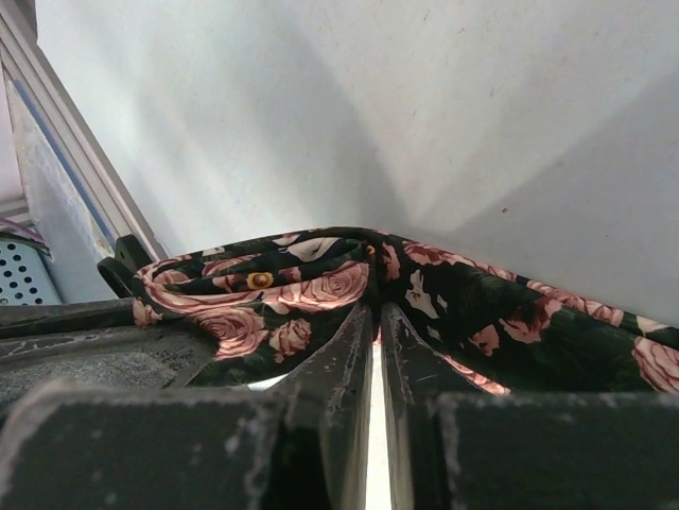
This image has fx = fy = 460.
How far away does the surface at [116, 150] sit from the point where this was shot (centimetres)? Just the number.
29

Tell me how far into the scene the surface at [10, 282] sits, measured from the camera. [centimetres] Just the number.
58

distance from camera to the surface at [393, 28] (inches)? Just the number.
5

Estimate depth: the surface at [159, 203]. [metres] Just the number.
0.27

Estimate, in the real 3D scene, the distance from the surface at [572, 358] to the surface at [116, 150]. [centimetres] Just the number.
29

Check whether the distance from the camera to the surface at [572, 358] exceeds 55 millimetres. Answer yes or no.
yes

